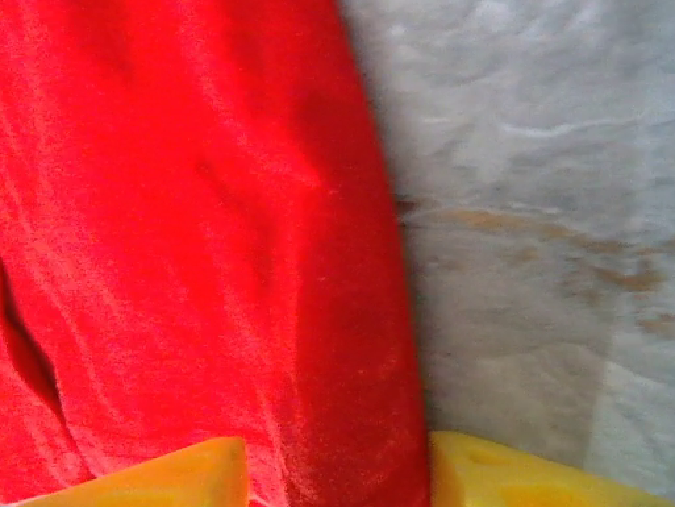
TCP correction for the red t-shirt at (145,185): Left by 4 cm / up by 4 cm.
